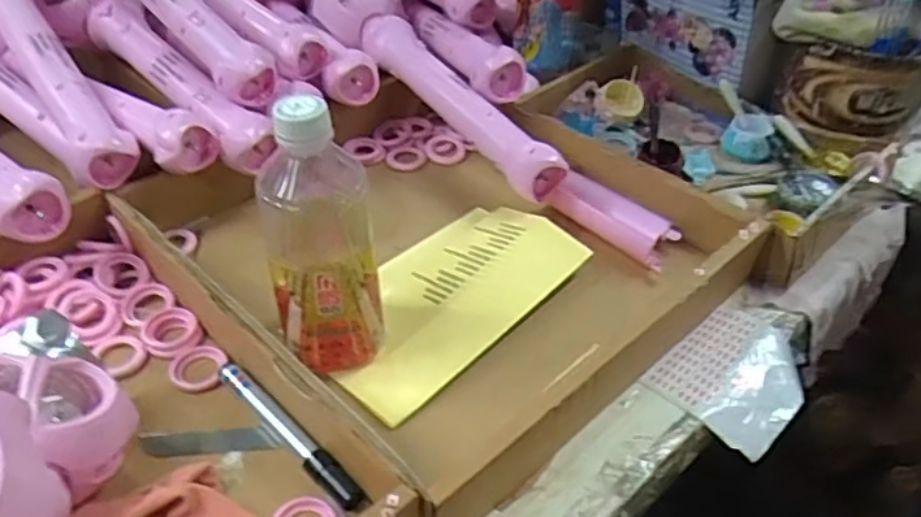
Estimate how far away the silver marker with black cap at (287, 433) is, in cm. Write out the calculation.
Endpoints: (226, 363), (360, 507)
Real size ≈ 12.1 cm
Size in the image = √((360 - 226)² + (507 - 363)²) = 197 px
Focal length ≈ 730 px
Depth = focal length × real size / size in the image = 730 × 12.1 / 197 = 44.8 cm
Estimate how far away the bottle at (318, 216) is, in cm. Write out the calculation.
Endpoints: (297, 95), (341, 371)
Real size ≈ 17.5 cm
Size in the image = √((341 - 297)² + (371 - 95)²) = 279 px
Depth = focal length × real size / size in the image = 730 × 17.5 / 279 = 45.8 cm
